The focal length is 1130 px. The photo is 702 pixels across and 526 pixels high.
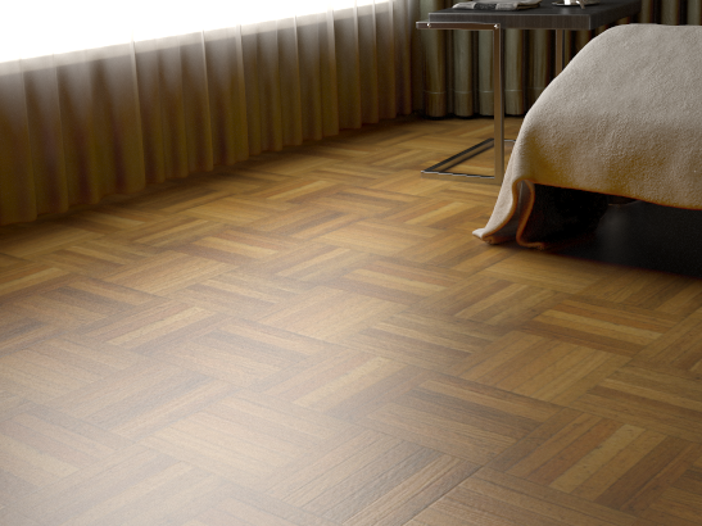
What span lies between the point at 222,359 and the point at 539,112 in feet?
3.34

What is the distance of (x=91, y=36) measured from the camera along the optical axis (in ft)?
10.6

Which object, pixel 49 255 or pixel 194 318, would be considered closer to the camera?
pixel 194 318

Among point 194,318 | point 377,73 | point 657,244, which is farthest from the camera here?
point 377,73

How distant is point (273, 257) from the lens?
9.41ft

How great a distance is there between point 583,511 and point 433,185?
1.94 m

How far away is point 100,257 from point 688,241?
1.50 metres

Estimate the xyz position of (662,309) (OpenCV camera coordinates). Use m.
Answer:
(0.66, 0.10, 2.41)

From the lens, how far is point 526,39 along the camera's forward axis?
4430 millimetres

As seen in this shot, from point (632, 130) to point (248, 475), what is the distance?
4.19ft

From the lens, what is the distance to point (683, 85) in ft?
8.55

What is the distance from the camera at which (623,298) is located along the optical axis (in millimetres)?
2484

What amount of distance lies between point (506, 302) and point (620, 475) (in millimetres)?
780

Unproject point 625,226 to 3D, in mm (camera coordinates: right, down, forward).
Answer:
(725, -98, 3000)

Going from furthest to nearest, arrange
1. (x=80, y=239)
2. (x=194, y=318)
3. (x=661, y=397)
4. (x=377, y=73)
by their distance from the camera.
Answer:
(x=377, y=73) > (x=80, y=239) > (x=194, y=318) > (x=661, y=397)

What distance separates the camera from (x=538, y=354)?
7.24 ft

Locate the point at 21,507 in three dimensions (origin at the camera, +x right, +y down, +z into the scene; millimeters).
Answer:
(-498, 368, 1728)

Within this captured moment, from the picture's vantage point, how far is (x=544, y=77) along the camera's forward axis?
4431 millimetres

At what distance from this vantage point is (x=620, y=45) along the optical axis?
2.85m

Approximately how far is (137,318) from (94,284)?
0.29 m

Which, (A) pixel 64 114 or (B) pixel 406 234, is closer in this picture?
(B) pixel 406 234

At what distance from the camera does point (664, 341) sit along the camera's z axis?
2241 millimetres

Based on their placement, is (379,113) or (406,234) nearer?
(406,234)
